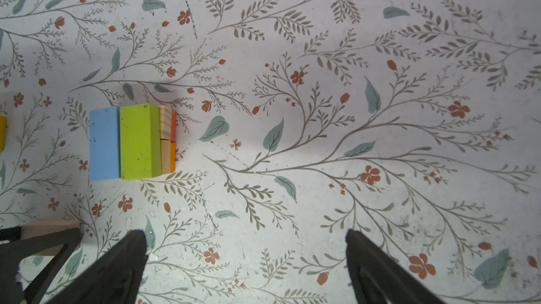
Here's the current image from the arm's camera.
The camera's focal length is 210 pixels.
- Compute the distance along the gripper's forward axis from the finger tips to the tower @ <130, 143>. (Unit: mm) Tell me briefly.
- 93 mm from the fingertips.
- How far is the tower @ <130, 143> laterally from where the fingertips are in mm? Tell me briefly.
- 98 mm left or so.
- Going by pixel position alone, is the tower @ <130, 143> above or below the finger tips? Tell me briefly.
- The tower @ <130, 143> appears above the finger tips in the picture.
